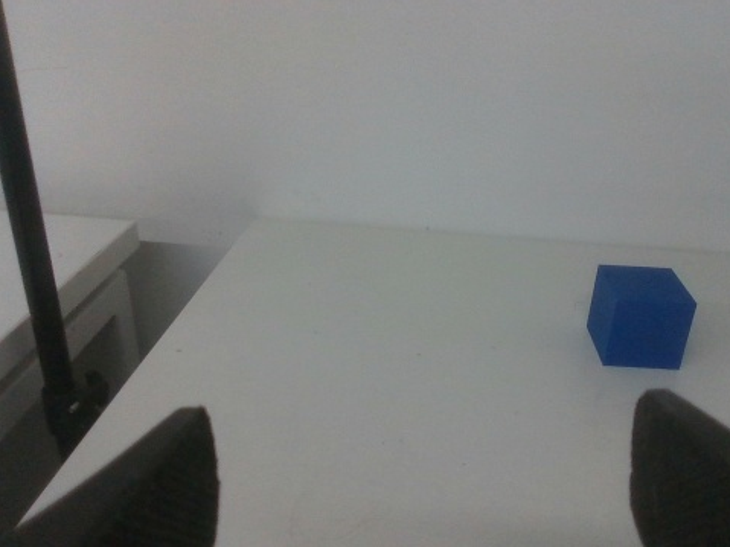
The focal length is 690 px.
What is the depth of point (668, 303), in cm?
43.8
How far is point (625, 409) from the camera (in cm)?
42.5
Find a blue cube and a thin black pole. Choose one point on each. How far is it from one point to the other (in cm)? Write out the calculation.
Blue cube: pixel (640, 317), depth ≈ 44.5 cm
Thin black pole: pixel (26, 227), depth ≈ 44.1 cm
Gap across the image ≈ 39.6 cm
Depth gap = 44.5 − 44.1 = 0.4 cm
Straight-line distance = √(gap across the image² + depth gap²) = √(39.6² + 0.4²) = 39.6 cm
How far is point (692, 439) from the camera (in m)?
0.097
